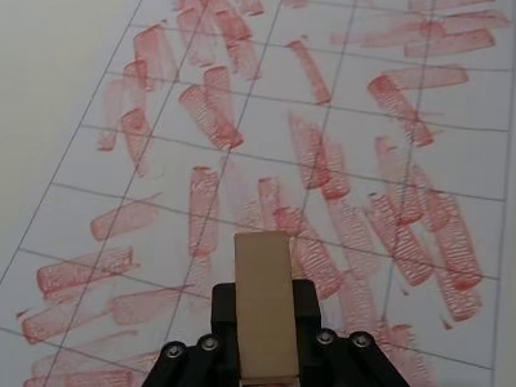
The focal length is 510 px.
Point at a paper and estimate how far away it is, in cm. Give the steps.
Location: (310, 85)
Edges: (38, 191), (504, 225)
Apparent span = √((504 − 38)² + (225 − 191)²) = 467 px
Real span ≈ 20.0 cm
Distance = focal length × real span ÷ apparent span = 510 × 20.0 ÷ 467 = 21.8 cm
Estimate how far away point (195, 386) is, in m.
0.133
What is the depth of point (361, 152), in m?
0.221
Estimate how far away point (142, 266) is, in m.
0.208
